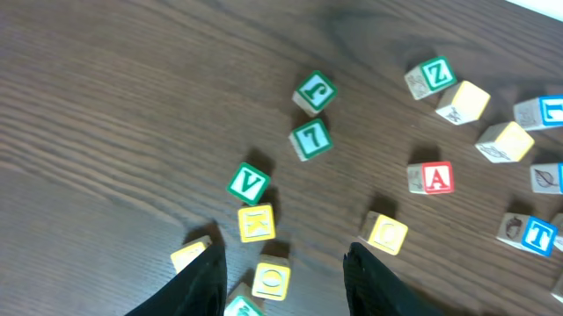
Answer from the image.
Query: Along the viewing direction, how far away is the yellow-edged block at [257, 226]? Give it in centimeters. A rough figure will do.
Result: Roughly 26 centimeters.
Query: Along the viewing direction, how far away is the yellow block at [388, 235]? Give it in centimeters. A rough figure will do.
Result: Roughly 26 centimeters.
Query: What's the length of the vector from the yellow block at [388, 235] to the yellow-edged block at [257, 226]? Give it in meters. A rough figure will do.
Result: approx 0.12 meters
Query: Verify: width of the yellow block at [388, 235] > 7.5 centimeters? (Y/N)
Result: N
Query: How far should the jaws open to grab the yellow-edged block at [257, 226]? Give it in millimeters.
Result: My estimate is 31 millimeters.
